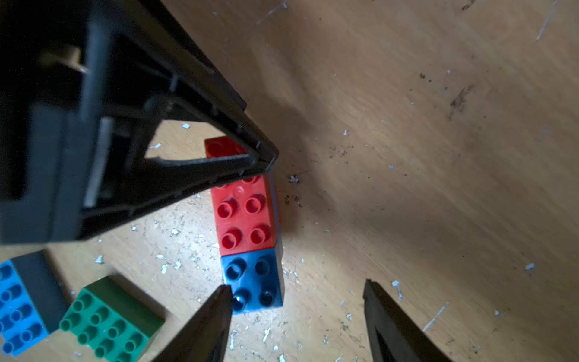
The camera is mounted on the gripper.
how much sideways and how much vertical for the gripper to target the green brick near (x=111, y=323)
Centering the claw on the green brick near (x=111, y=323) means moving it 5.5 in left and 2.9 in down.
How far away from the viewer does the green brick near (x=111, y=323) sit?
Along the camera's viewing axis, the green brick near (x=111, y=323) is 6.1 in out.
